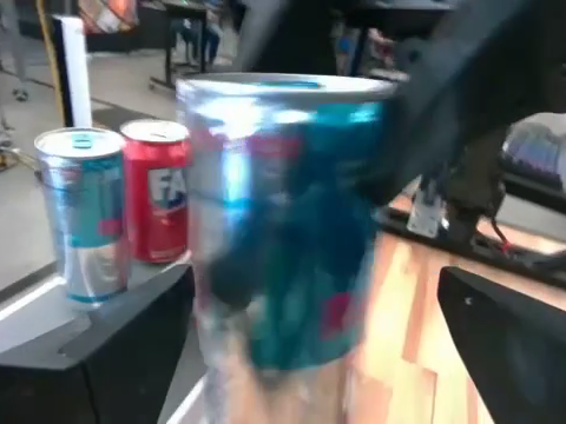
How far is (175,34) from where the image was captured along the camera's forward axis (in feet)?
15.801

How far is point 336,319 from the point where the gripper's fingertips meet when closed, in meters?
0.016

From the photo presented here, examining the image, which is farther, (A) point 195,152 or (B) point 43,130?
(B) point 43,130

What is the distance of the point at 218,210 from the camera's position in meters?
0.083

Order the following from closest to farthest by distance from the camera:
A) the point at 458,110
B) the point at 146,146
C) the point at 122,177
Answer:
the point at 458,110 < the point at 122,177 < the point at 146,146

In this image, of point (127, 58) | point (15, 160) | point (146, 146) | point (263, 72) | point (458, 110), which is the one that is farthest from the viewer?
point (127, 58)

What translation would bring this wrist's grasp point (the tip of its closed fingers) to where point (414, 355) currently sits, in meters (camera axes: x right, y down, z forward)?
(0.147, 0.151, 0.344)

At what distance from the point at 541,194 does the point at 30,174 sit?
2.684m

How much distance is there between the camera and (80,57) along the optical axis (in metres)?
2.249

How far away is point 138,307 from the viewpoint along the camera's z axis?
0.077 meters

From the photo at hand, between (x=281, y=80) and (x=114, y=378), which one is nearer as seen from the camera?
(x=114, y=378)

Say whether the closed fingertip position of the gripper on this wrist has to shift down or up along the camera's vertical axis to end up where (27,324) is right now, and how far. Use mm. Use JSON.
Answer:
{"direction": "down", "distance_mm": 64}

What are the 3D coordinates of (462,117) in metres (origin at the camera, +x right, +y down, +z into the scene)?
(0.045, -0.024, 0.095)

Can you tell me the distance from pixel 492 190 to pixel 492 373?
22.67 inches

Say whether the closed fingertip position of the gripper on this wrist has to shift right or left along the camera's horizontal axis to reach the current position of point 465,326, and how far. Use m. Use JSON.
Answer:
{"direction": "right", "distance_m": 0.035}

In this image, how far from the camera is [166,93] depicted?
4.366 meters

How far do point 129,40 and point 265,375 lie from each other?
19.888 feet

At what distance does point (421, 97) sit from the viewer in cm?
8.5

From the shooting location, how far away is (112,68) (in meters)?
5.022

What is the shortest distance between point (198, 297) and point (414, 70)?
0.255 feet

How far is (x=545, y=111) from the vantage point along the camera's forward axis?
0.376ft

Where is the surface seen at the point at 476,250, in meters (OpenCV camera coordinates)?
(0.331, 0.065, 0.649)

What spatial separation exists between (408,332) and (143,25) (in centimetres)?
584.6

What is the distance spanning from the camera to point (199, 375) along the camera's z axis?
1.008 feet

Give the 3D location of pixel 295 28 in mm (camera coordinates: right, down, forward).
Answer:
(4, -63, 131)

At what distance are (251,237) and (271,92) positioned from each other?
0.100 feet

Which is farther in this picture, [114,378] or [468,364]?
[468,364]
